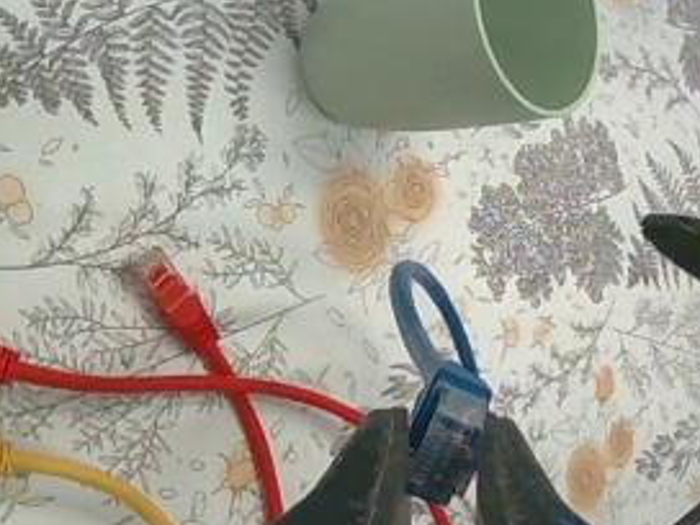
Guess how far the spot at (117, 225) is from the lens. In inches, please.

~14.2 in.

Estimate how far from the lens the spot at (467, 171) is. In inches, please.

~19.6 in.

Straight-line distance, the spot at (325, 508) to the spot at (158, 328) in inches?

~10.8 in.

